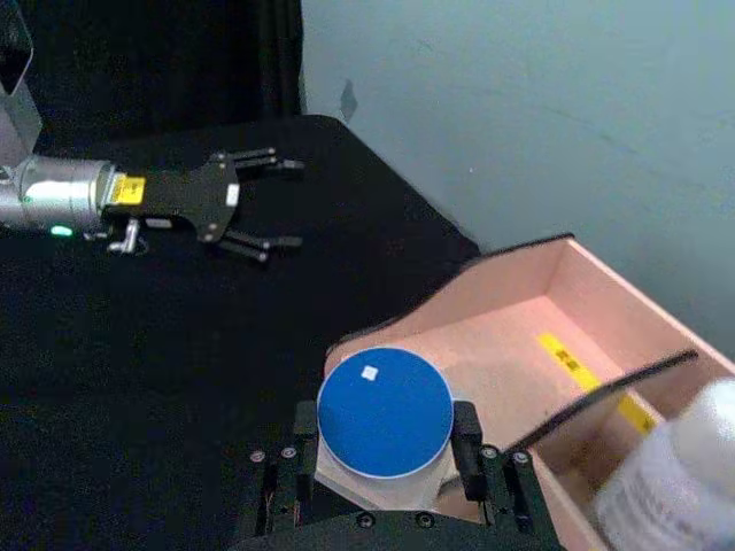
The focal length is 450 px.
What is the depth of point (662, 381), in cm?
24.5
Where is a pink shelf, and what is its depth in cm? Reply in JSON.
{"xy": [517, 310], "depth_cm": 33.9}
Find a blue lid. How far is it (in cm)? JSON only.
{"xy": [386, 416], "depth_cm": 15.4}
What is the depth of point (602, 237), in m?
0.385
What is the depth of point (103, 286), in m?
0.464
